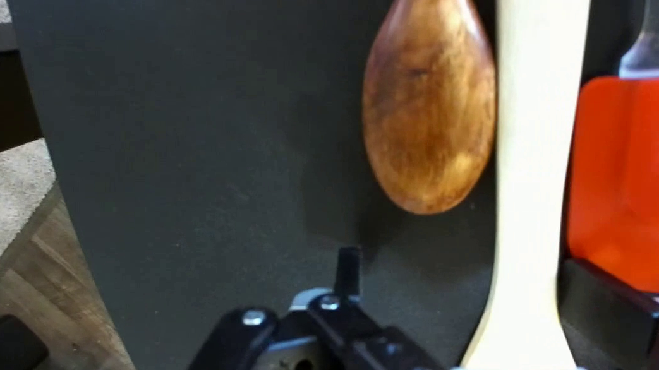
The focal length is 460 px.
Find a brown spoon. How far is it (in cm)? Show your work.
Pixel: (428, 114)
Edge pixels: (362, 107), (496, 107)
Apparent span = 496 − 362 = 134 px
Real span ≈ 3.8 cm
Distance = focal length × real span / apparent span = 460 × 3.8 / 134 = 13.0 cm
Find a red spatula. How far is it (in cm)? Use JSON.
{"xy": [652, 170], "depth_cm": 13.6}
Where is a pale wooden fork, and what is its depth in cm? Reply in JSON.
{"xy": [535, 189], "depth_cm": 14.0}
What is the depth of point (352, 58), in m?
0.14
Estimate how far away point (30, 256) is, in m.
1.28
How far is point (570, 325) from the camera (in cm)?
17.0
